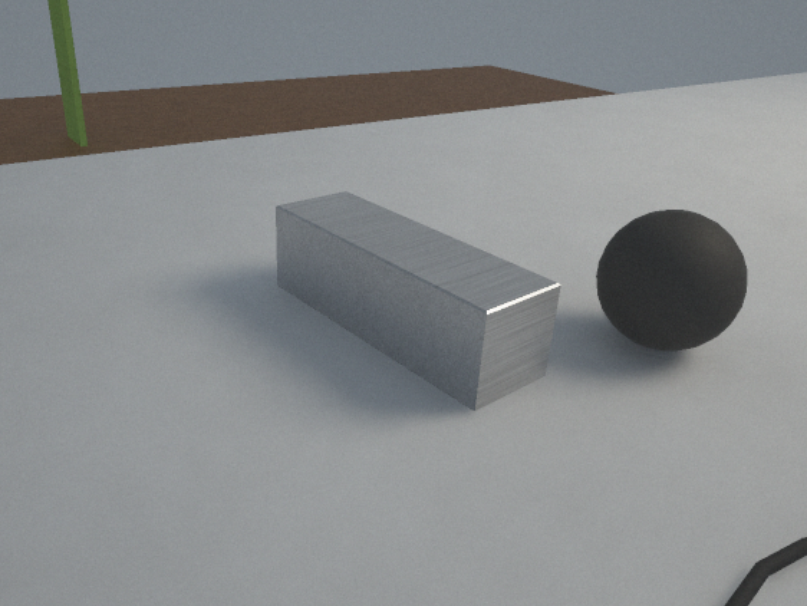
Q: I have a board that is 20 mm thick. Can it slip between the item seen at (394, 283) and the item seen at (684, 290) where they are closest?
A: Yes
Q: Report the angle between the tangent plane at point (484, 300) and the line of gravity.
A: 89°
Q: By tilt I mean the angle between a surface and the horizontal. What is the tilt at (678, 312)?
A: 89°
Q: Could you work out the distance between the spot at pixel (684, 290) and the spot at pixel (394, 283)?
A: 106 mm
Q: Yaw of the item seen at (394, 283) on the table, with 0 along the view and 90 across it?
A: 43°
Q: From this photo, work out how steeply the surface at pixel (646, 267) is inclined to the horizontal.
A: 63°
